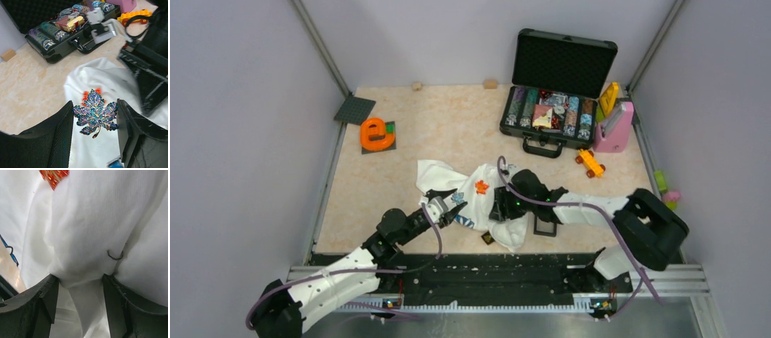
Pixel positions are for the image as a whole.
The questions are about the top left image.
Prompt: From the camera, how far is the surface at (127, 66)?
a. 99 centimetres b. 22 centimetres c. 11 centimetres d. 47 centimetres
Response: b

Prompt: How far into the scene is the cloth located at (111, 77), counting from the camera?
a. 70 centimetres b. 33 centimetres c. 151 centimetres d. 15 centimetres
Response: b

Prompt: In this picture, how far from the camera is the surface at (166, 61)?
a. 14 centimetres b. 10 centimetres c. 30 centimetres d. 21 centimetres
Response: d

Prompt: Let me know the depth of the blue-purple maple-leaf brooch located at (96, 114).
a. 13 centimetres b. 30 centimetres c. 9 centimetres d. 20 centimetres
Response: a

